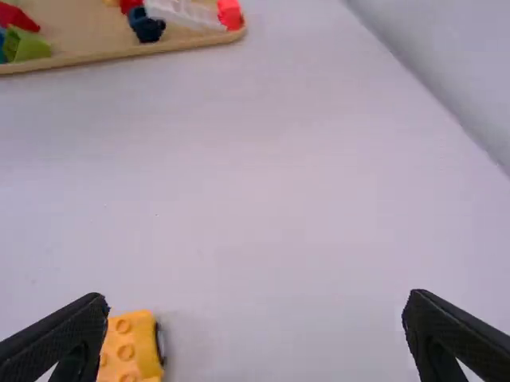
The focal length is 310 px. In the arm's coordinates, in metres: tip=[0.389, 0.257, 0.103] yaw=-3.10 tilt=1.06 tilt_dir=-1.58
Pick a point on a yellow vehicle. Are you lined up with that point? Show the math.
Yellow vehicle: at (133, 346)
Spot straight below the gripper: (242, 364)
Offset right in the image ≈ -0.067 m
Offset up in the image ≈ 0.006 m
Image right, in the arm's axes = (cos(yaw), sin(yaw)) = (cos(-3.10), sin(-3.10)) = (-0.999, -0.042)
Image up, in the arm's axes = (-sin(yaw), cos(yaw)) = (0.042, -0.999)
Move = offset right × image right + offset up × image up = -0.067 × (-0.999, -0.042) + 0.006 × (0.042, -0.999) = (0.067, -0.003) m
Target = tip + move = (0.389, 0.257) + (0.067, -0.003) = (0.456, 0.254) m
Length of the move = √(0.067² + (-0.003)²) = 0.067 m
Lined up (within 0.02 m)? 0.067 ≥ 0.02, so no
